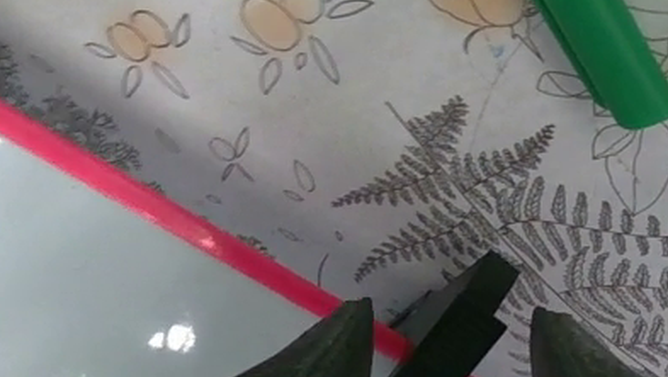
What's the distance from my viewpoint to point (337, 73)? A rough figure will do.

0.16 m.

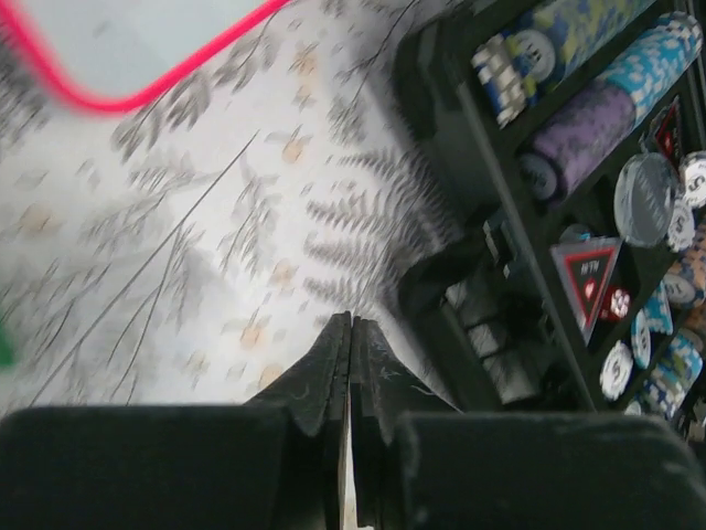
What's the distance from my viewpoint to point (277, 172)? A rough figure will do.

0.22 m.

